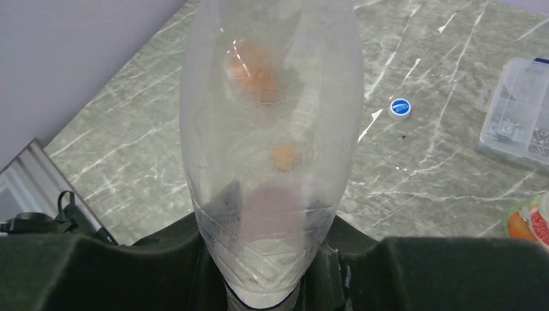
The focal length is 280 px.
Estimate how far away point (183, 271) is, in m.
0.063
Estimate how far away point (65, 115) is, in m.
0.595
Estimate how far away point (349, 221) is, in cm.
39.5
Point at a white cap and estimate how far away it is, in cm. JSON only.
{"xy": [401, 107], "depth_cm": 42.3}
